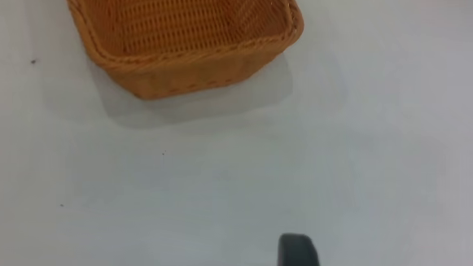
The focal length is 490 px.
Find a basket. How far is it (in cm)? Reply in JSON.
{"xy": [176, 15], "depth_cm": 54.8}
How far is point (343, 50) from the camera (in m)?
0.556
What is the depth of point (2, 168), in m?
0.463
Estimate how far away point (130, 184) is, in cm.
46.2
